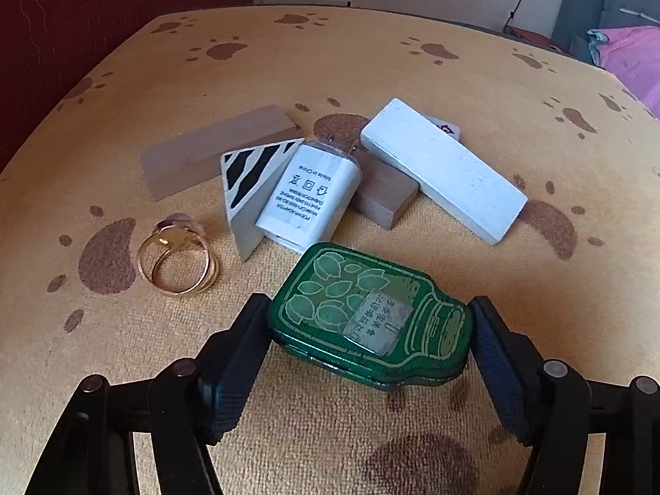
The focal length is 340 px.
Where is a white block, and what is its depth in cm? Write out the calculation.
Pixel: (442, 168)
Edge pixels: (376, 115), (513, 222)
Size in pixels = √((513 − 376)² + (222 − 115)²) = 174 px
Physical size ≈ 8.9 cm
Depth = focal length × physical size / size in pixels = 340 × 8.9 / 174 = 17.4 cm
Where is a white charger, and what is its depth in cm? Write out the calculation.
Pixel: (308, 194)
Edge pixels: (284, 246), (337, 148)
Size in pixels = √((337 − 284)² + (246 − 148)²) = 111 px
Physical size ≈ 4.7 cm
Depth = focal length × physical size / size in pixels = 340 × 4.7 / 111 = 14.4 cm
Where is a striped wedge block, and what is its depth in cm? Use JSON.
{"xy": [251, 188], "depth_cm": 13.2}
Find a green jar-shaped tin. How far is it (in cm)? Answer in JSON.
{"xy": [367, 313], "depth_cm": 10.5}
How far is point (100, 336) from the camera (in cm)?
10.4
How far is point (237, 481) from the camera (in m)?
0.082
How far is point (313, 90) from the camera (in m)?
0.242
